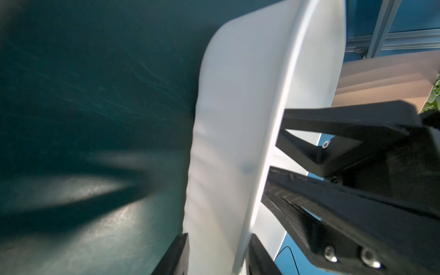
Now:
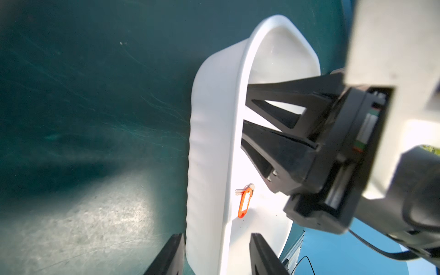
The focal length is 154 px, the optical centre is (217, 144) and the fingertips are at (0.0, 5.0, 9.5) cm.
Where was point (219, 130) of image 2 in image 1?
[243, 124]
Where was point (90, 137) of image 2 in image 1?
[42, 122]
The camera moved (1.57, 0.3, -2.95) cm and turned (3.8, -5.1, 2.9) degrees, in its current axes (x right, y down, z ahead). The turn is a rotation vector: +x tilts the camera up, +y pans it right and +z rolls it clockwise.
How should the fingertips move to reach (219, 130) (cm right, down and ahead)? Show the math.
In image 1: (243, 124)
Lens distortion: small
With the camera's turn undone = (243, 124) rotated by (-3.8, 5.1, -2.9) degrees = (256, 132)
Disparity in x = 256 - 219 = 37 px
Pixels from centre = 256 - 217 = 39 px
Depth = (focal length * move right - pixels from centre * move ahead) / disparity = (154 * 1.57 - 39 * (-2.95)) / 37 = (241.78 - (-115.05)) / 37 = 356.83 / 37 = 9.6 cm
Right of the camera = (x - centre x) * depth / focal length = (219 - 217) * 9.6 / 154 = 0.1 cm
Down from the camera = (y - centre y) * depth / focal length = (130 - 144) * 9.6 / 154 = -0.9 cm
From the fingertips = (right, down, depth) - fingertips = (0.1, -0.9, 9.6) - (0.0, 5.0, 9.5) = (0.1, -5.9, 0.1) cm
Between the fingers? no
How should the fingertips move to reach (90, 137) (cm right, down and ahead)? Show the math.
In image 1: (42, 122)
Lens distortion: small
With the camera's turn undone = (42, 122) rotated by (-3.8, 5.1, -2.9) degrees = (71, 142)
Disparity in x = 71 - 90 = -19 px
Pixels from centre = 71 - 217 = -146 px
Depth = (focal length * move right - pixels from centre * move ahead) / disparity = (154 * 1.57 - (-146) * (-2.95)) / (-19) = (241.78 - 430.7) / (-19) = -188.92 / (-19) = 9.9 cm
Right of the camera = (x - centre x) * depth / focal length = (90 - 217) * 9.9 / 154 = -8.2 cm
Down from the camera = (y - centre y) * depth / focal length = (137 - 144) * 9.9 / 154 = -0.4 cm
From the fingertips = (right, down, depth) - fingertips = (-8.2, -0.4, 9.9) - (0.0, 5.0, 9.5) = (-8.2, -5.4, 0.4) cm
Between the fingers? no
